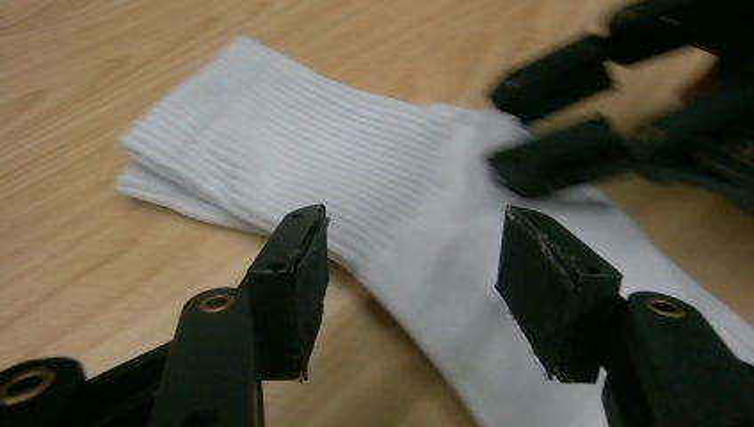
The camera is 121 millimeters above the table.
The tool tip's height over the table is 20 millimeters.
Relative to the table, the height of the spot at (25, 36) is 0 millimeters.
